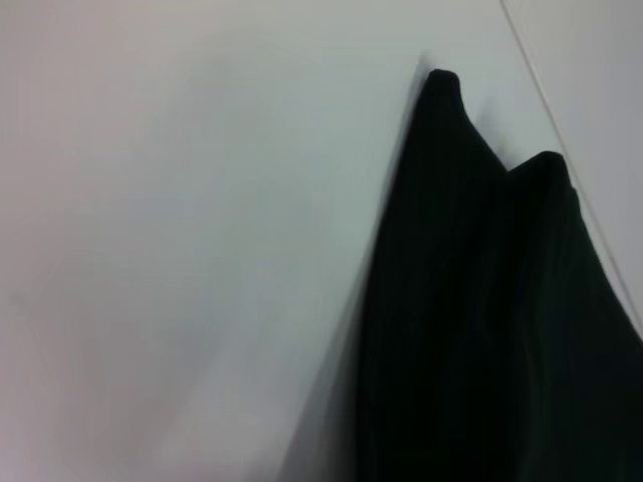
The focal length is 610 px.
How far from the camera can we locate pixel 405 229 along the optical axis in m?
0.238

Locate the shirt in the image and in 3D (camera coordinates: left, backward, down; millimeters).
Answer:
[482, 321], at (-66, -241, 30)

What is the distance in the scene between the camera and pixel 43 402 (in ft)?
0.435

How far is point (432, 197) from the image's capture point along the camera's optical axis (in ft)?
0.827

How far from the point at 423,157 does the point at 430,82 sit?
0.034 meters

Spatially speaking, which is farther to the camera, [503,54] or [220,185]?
[503,54]

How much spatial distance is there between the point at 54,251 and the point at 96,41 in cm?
5.1

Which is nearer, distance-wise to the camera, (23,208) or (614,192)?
(23,208)

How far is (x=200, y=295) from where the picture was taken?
165mm

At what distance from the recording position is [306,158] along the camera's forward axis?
0.659 ft

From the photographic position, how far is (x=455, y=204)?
265mm

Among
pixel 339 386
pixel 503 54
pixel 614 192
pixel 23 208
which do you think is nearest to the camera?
pixel 23 208

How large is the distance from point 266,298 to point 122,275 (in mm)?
49

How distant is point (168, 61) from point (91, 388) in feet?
0.275

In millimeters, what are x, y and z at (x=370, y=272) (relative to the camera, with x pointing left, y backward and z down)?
(-20, -225, 10)

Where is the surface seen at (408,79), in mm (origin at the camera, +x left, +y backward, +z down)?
(-38, -250, -67)

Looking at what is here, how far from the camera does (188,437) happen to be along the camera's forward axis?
160mm

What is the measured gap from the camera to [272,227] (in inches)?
7.38
